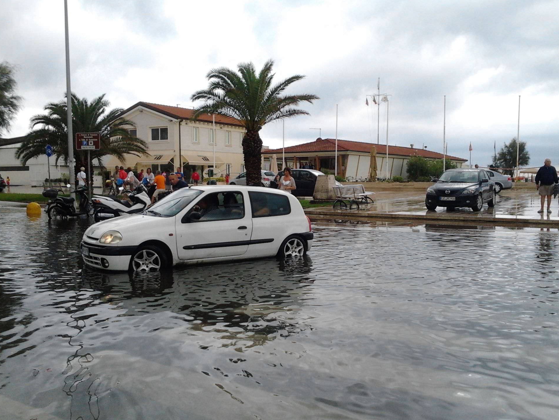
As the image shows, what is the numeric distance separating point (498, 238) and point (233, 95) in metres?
15.5

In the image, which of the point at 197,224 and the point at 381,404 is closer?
the point at 381,404

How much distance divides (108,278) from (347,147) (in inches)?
1787

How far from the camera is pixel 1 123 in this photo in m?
32.7

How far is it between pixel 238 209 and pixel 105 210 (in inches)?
288

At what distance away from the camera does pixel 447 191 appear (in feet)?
66.2

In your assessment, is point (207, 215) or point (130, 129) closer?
point (207, 215)

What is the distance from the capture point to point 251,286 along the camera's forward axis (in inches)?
300

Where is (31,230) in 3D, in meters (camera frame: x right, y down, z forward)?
(-6.97, 0.58, 15.06)

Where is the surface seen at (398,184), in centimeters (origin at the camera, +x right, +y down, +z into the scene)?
(902, -189, 4049)

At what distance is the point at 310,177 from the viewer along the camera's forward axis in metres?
29.1

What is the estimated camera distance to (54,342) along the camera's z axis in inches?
202

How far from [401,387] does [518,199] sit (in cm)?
2592

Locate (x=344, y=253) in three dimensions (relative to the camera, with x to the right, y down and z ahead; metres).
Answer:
(1.33, 0.88, 10.93)

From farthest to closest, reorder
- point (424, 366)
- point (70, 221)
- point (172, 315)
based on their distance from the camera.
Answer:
point (70, 221) → point (172, 315) → point (424, 366)

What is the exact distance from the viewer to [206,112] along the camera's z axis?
27204 mm

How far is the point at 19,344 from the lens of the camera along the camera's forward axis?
16.7ft

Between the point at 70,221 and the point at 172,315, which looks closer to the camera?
the point at 172,315

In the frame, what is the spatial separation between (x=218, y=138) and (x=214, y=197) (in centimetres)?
4635

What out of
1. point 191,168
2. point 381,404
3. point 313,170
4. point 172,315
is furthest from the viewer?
point 191,168

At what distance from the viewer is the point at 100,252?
8.29 metres

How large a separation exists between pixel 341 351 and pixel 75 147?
3049 cm

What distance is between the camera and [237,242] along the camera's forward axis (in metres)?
9.14
